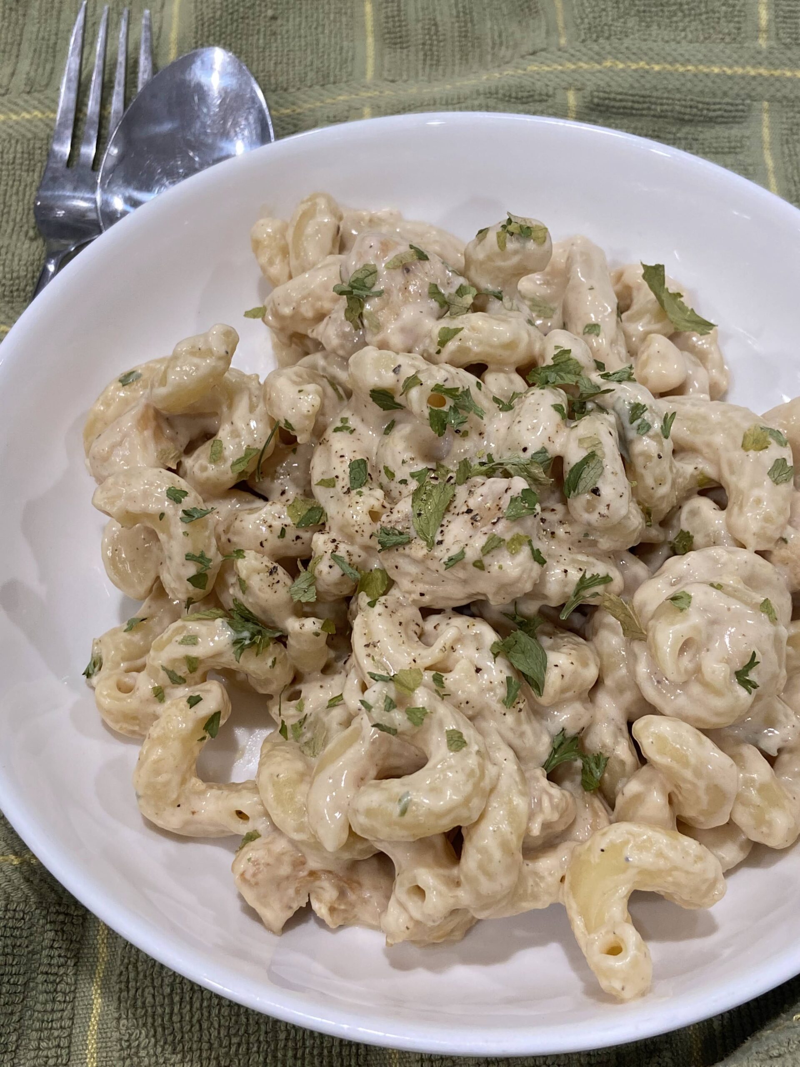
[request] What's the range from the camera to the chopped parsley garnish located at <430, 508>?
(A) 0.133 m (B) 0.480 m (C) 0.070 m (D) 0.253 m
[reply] D
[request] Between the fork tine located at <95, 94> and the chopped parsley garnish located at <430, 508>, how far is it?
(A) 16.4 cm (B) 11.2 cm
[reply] A
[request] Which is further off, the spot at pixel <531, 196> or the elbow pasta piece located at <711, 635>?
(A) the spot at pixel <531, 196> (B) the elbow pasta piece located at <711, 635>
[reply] A
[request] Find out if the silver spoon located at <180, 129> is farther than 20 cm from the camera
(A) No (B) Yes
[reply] B
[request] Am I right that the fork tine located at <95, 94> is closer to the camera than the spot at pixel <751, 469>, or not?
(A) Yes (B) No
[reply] B
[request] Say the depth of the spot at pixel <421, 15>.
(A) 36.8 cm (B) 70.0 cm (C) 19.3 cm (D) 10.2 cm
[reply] A
